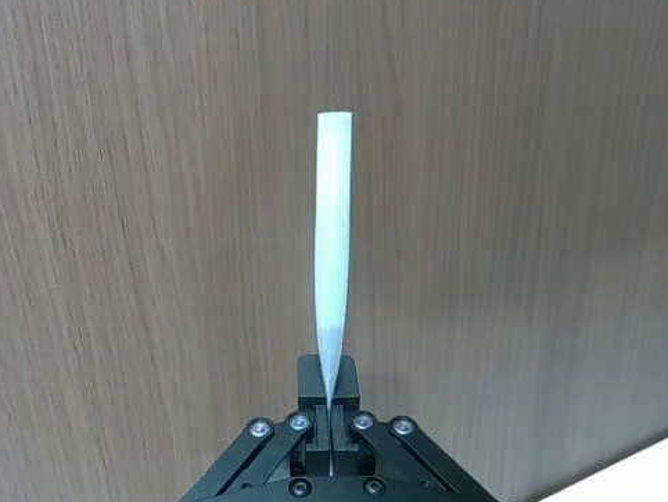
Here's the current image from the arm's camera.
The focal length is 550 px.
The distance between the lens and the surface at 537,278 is 35 centimeters.
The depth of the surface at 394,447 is 14 centimeters.
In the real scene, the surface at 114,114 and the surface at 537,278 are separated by 26 centimeters, point to point.
